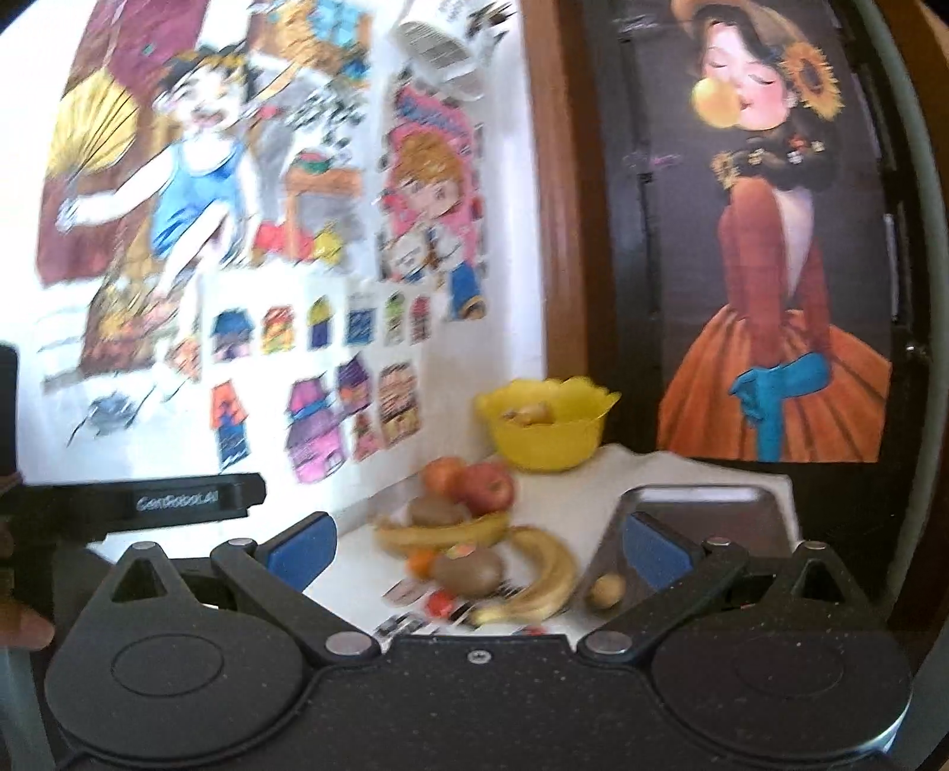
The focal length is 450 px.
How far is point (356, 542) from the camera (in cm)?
48.2
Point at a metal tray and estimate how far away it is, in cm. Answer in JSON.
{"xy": [736, 516], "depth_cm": 46.3}
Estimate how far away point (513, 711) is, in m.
0.044
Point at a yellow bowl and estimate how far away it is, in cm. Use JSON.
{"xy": [546, 430], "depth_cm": 62.0}
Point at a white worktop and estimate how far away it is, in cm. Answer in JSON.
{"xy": [570, 493], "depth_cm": 60.2}
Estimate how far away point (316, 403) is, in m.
0.463
